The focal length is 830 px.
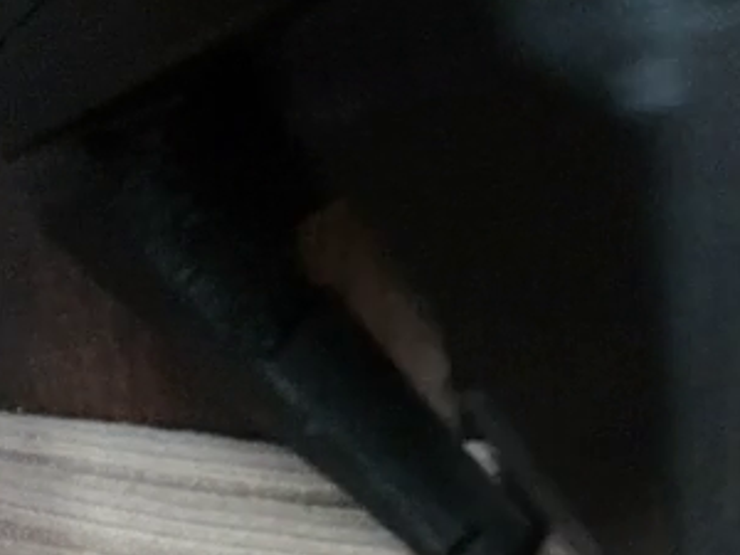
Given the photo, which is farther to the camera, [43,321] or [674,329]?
[43,321]

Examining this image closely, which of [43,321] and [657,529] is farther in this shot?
[43,321]

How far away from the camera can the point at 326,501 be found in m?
0.11

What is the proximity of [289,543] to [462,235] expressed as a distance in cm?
7.6

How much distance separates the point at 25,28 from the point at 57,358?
0.06 m

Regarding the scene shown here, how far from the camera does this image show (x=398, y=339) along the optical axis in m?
0.11

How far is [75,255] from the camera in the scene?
0.247 feet

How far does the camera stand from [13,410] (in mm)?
111

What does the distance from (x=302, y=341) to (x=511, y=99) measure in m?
0.04

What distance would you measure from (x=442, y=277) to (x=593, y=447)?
0.049 feet

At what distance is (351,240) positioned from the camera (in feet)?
0.38

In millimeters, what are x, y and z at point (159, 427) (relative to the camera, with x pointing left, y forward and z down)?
(29, 110, 20)

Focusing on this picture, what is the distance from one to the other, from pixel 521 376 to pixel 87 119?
0.04 m

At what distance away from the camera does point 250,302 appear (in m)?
0.07

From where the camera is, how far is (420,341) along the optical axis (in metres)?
0.11

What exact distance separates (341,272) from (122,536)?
0.05m

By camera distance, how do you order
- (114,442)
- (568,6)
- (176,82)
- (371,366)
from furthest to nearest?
(114,442), (371,366), (176,82), (568,6)

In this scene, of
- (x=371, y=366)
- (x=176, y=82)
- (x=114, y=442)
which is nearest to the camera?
(x=176, y=82)

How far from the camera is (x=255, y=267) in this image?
0.235ft

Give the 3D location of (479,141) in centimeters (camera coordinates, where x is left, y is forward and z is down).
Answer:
(-0.5, 3.6, -0.6)

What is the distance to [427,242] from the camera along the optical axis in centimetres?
4.3

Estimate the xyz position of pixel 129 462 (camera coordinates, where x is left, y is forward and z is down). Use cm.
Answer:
(3.3, 10.8, 2.4)

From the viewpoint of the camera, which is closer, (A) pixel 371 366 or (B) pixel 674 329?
(B) pixel 674 329
